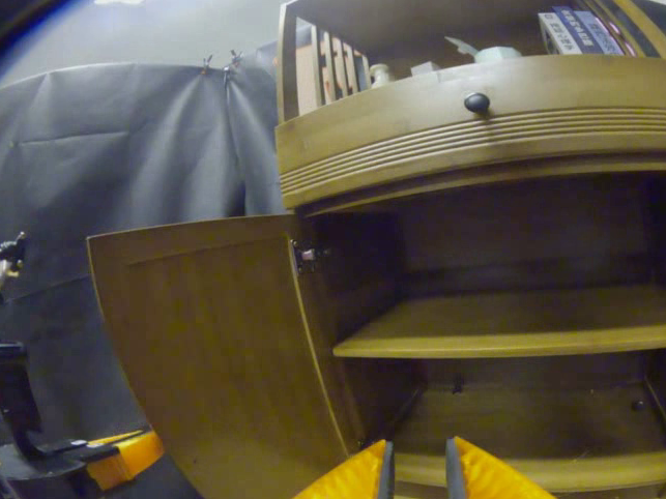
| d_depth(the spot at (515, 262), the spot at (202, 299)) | 25.7 centimeters. |
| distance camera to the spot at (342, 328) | 52.0 centimeters. |
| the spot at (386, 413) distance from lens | 59.2 centimeters. |
